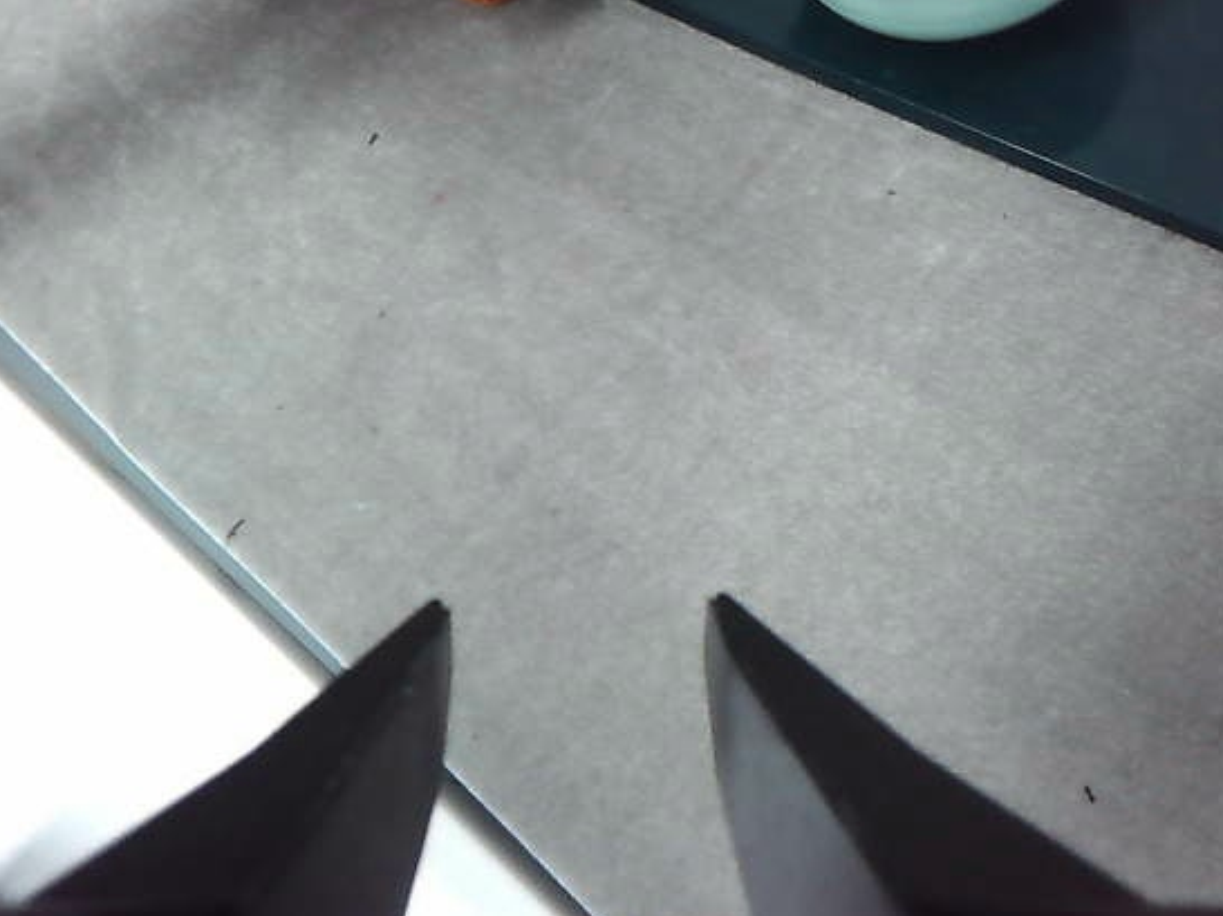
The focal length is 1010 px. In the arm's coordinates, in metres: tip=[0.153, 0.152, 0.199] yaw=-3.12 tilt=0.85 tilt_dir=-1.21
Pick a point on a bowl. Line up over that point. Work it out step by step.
Bowl: at (959, 1)
Going straight down, the gripper lands at: (799, 747)
Offset right in the image ~ 0.066 m
Offset up in the image ~ 0.191 m
Image right, in the arm's axes = (cos(yaw), sin(yaw)) = (cos(-3.12), sin(-3.12)) = (-1.000, -0.022)
Image up, in the arm's axes = (-sin(yaw), cos(yaw)) = (0.022, -1.000)
Move = offset right * image right + offset up * image up = 0.066 * (-1.000, -0.022) + 0.191 * (0.022, -1.000) = (-0.062, -0.192) m
Target = tip + move = (0.153, 0.152) + (-0.062, -0.192) = (0.091, -0.040) m
Length of the move = sqrt((-0.062)**2 + (-0.192)**2) = 0.202 m
Already lined up (within 0.02 m)? 0.202 >= 0.02, so no
